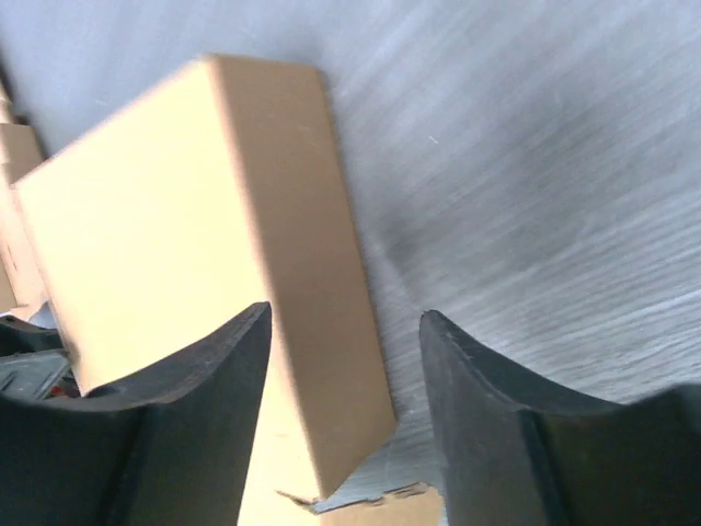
> Length of the straight line joining the spot at (x=236, y=273) and the spot at (x=628, y=411) in centimeters? Digits only.
15.1
> Does the gap between the lens and the spot at (x=496, y=95) exceed 6.3 centimetres?
yes
> Nearer to camera: the spot at (x=96, y=18), or the spot at (x=552, y=155)?
spot at (x=552, y=155)
> Distance to the spot at (x=236, y=273) exceeds distance to the spot at (x=628, y=411) by how much in centimeters? Digits only.
13.1
